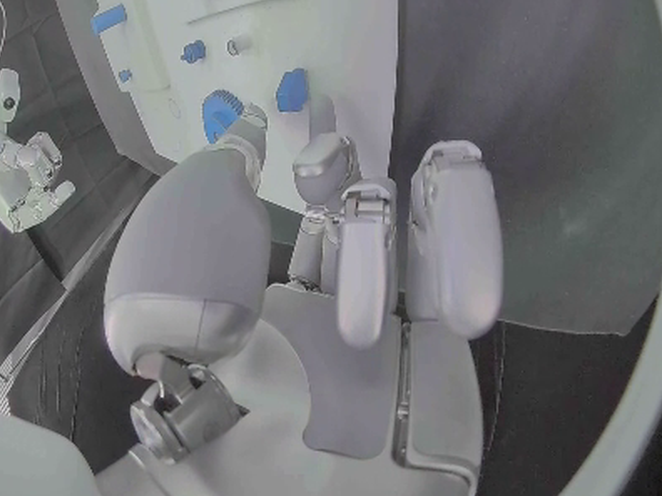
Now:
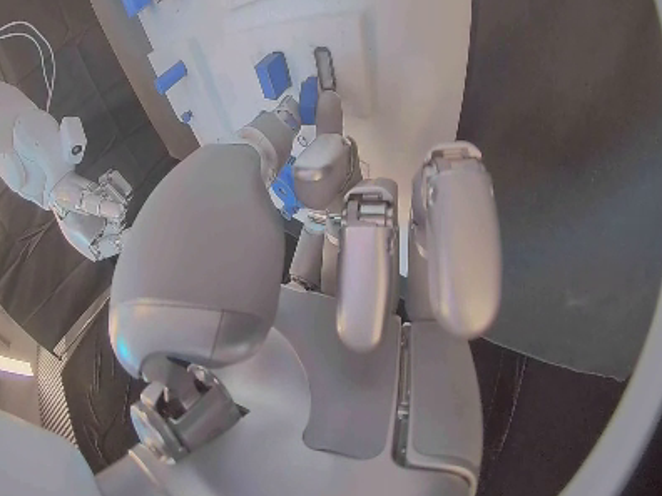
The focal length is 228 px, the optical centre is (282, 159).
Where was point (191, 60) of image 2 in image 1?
[131, 4]
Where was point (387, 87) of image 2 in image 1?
out of view
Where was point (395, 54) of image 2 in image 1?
out of view
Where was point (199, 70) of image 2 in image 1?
[138, 10]
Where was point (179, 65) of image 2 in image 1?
[119, 9]
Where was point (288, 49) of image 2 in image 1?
out of view
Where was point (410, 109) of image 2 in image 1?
out of view
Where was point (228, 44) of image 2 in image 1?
out of view
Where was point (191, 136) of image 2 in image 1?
[134, 114]
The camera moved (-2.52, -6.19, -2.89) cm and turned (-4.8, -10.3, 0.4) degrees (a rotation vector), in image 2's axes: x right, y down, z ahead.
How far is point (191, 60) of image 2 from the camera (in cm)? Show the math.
Same point in image 1: (131, 4)
Lens distortion: too large to triangulate
Depth by eye ≈ 22.6 cm
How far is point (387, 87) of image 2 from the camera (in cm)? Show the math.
Same point in image 1: out of view, so can't triangulate
Depth by eye ≈ 11.8 cm
